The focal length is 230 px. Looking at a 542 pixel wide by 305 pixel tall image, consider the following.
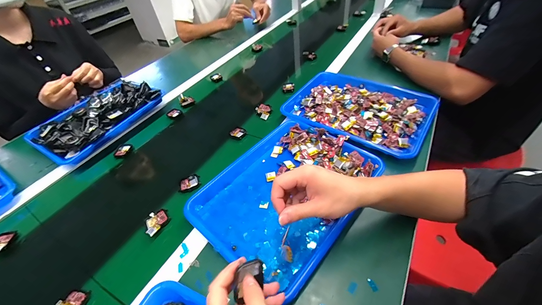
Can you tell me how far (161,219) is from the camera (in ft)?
1.45

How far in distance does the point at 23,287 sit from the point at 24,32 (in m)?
0.72

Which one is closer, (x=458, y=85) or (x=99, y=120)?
(x=458, y=85)

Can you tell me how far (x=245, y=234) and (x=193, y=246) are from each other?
0.09 meters

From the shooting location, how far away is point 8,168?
619 mm

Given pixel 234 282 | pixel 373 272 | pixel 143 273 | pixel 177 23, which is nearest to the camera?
pixel 234 282

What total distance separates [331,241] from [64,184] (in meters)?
0.63

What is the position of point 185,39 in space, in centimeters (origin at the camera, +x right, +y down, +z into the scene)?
(-42.3, -55.6, 114.9)

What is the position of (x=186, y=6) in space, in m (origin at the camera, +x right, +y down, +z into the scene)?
(-0.397, -0.684, 1.096)

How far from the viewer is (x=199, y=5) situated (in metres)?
1.11

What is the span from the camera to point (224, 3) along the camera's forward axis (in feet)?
3.82

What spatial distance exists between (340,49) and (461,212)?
4.002ft

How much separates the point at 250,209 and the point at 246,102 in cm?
107.1

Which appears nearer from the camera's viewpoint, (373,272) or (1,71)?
(373,272)

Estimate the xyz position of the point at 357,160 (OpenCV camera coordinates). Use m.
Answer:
(0.166, 0.016, 0.447)

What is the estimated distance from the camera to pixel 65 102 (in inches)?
27.78

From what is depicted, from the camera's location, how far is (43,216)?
19.34 inches

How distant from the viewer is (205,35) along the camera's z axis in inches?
44.28

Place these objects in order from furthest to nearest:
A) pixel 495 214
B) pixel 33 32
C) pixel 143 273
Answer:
pixel 33 32 > pixel 143 273 > pixel 495 214

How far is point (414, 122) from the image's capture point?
0.54 m

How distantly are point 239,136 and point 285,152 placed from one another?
13.9 cm

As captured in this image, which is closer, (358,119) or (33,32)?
(358,119)

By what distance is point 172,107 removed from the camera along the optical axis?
74.0cm
